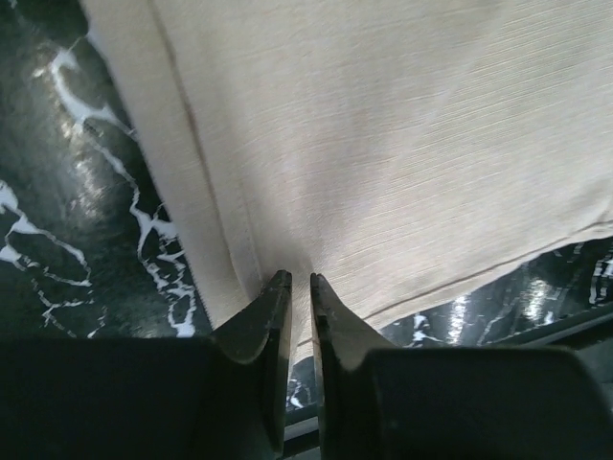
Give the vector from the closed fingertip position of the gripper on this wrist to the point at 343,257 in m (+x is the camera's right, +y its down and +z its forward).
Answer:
(0.018, -0.008, 0.022)

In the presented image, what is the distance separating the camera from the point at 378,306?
19.6 cm

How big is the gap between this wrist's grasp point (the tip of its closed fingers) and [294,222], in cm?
2.4

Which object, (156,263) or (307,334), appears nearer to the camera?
(156,263)

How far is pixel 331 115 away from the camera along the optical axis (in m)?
0.139

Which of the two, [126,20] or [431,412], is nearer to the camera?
[431,412]

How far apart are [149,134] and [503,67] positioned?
14.4 centimetres

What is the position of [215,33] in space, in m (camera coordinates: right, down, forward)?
(-0.029, -0.062, 0.115)

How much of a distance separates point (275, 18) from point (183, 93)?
0.038 m

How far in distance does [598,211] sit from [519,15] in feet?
0.459

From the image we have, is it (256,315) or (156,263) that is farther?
(156,263)

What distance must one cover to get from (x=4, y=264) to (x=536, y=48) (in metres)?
0.226

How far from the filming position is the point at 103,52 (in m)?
0.110

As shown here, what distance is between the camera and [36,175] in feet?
0.394

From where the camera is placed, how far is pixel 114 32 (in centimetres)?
10.8

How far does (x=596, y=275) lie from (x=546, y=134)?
144 millimetres

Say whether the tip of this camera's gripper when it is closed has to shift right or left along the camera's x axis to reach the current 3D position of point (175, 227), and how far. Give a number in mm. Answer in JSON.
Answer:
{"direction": "left", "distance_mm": 49}

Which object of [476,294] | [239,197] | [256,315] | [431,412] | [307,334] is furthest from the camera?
[476,294]

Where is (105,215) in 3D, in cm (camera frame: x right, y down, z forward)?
(-7.2, -0.7, 13.3)

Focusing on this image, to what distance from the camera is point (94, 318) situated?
0.492 ft

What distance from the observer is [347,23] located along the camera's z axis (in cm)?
12.7

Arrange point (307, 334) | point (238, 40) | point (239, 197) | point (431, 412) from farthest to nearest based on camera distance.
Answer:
point (307, 334)
point (239, 197)
point (238, 40)
point (431, 412)

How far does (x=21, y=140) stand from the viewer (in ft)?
0.375

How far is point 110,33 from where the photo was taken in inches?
4.26

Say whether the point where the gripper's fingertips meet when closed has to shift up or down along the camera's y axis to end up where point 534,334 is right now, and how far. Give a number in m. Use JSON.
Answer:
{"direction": "down", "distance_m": 0.056}

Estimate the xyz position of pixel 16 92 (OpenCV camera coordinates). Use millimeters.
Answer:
(-86, -41, 109)

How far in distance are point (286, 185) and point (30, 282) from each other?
101 millimetres
